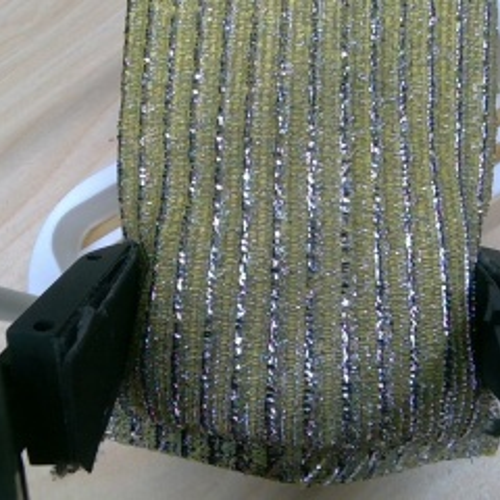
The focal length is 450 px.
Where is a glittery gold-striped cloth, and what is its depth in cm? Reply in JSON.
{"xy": [309, 111], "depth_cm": 8.7}
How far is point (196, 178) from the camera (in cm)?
8.8
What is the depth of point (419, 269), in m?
0.084
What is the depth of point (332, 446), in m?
0.081
